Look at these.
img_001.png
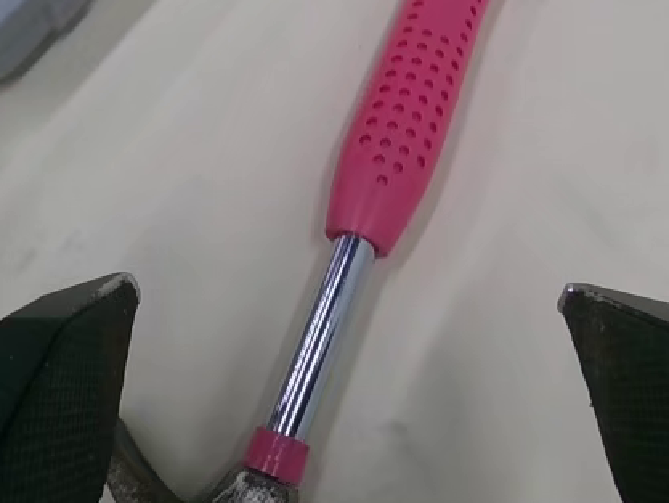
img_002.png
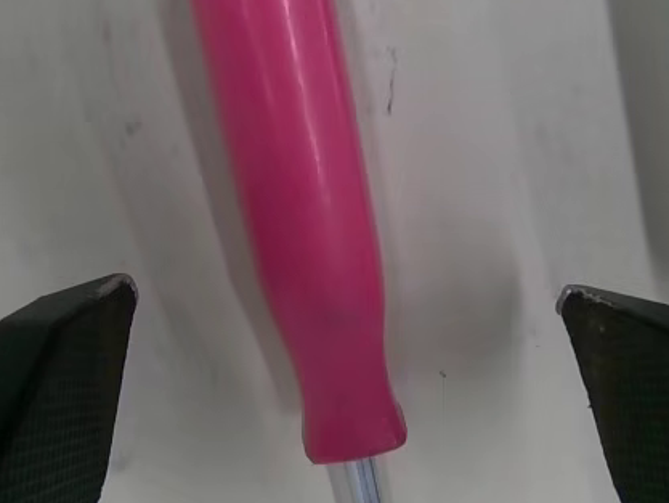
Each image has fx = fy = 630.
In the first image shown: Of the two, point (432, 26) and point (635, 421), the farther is point (432, 26).
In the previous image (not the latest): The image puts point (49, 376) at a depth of 7cm.
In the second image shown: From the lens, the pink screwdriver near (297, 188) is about 9cm away.
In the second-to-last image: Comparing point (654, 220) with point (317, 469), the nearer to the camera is point (317, 469).
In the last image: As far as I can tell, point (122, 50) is 9cm from the camera.
